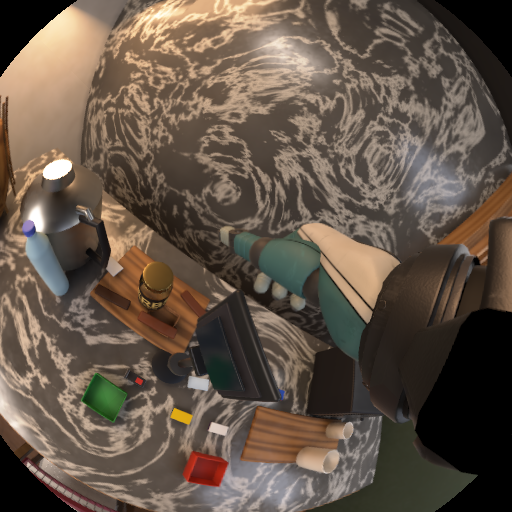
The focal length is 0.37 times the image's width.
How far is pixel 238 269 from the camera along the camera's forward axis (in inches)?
53.87

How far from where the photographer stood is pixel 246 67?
0.537 meters

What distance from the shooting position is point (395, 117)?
0.503 metres

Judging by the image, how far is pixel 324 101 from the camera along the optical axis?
0.575 meters

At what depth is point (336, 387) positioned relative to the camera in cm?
55.0

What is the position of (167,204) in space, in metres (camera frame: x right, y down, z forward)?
(-0.603, -0.351, 1.152)

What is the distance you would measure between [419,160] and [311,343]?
1.041 metres

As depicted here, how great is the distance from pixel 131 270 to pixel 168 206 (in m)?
0.779

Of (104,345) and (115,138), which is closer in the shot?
(104,345)

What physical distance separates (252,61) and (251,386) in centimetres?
105.1

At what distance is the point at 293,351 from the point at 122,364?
64.5 cm

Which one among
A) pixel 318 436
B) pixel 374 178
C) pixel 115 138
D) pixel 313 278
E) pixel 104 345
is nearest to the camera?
pixel 313 278

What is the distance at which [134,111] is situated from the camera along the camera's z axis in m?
0.743

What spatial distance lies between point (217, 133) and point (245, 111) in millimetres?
183

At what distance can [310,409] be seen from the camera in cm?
56.0

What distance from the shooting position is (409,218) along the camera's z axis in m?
0.771

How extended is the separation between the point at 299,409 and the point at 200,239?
1166 millimetres

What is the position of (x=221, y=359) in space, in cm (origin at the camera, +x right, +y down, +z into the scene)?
(-3.8, 11.4, 18.4)

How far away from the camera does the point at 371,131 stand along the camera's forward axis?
0.592 metres

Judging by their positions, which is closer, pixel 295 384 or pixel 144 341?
pixel 144 341

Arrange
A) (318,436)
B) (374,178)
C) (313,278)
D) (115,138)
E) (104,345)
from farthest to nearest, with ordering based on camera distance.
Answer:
(115,138) → (374,178) → (318,436) → (104,345) → (313,278)

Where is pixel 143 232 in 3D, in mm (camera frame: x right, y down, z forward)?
(-427, -89, 624)

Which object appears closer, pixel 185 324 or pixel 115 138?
pixel 185 324
